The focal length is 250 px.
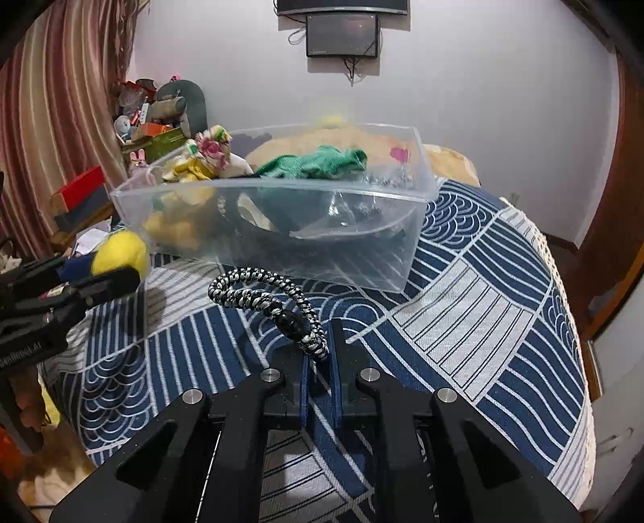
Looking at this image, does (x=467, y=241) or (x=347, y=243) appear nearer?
(x=347, y=243)

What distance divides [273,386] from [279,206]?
9.2 centimetres

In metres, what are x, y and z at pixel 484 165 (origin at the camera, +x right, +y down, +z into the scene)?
(1.076, -0.654, 1.221)

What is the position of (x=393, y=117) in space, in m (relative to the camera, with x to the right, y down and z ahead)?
(0.461, -0.883, 1.218)

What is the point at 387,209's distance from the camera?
0.372 feet

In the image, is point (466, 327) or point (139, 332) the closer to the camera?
point (466, 327)

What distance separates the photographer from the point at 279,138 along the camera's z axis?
0.855 feet

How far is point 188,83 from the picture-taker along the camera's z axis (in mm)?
1189

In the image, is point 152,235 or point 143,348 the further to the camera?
point 152,235

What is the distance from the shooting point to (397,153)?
0.230 m

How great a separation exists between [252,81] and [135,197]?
157.8 cm

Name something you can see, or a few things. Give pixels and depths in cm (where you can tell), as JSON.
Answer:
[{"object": "black-and-white braided bracelet", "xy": [262, 292]}, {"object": "beige cushion", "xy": [443, 157], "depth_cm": 65.0}, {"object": "bin", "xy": [407, 258], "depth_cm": 13.2}]

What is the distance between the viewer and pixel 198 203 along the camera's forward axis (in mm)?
146

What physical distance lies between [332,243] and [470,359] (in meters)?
0.104

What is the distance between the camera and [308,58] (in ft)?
3.532

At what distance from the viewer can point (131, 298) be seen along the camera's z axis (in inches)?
6.81

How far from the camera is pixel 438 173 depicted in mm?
615

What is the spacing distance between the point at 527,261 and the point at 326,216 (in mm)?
164
